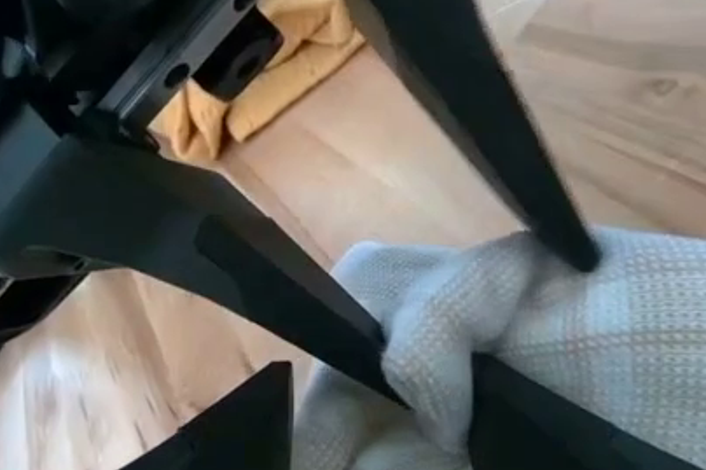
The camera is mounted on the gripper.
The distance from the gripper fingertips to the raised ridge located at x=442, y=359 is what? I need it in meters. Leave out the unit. 0.014
